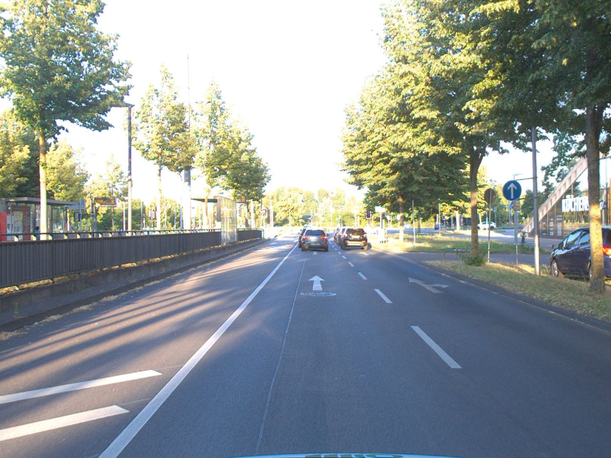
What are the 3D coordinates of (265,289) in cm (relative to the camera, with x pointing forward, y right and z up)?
(1548, -99, -144)

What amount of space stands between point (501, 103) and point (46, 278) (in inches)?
426

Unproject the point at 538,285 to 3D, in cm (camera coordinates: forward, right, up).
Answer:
(1464, 557, -129)

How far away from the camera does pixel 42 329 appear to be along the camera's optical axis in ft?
30.9

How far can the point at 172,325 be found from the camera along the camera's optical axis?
32.2 ft

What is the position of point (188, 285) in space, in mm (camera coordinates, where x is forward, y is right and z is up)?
(16596, -3143, -1436)

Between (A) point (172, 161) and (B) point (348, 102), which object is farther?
(B) point (348, 102)

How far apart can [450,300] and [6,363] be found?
29.9ft

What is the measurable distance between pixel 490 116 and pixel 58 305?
11.2 metres

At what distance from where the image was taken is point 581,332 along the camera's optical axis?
30.5 feet

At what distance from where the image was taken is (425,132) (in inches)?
787

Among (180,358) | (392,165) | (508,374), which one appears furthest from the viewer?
(392,165)

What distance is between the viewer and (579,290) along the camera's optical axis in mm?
13273

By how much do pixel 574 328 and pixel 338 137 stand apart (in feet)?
112

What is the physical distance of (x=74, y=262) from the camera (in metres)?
13.4

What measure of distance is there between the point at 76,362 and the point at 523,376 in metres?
5.01

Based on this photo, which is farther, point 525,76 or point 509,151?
point 509,151

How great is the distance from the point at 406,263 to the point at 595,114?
581 inches

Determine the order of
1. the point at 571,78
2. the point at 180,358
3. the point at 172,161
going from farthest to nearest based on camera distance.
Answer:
1. the point at 172,161
2. the point at 571,78
3. the point at 180,358

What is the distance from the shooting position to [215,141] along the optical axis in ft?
107

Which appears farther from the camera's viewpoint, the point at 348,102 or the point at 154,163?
the point at 348,102

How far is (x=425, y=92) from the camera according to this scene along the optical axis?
20.3 meters

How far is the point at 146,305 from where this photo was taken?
12325 mm
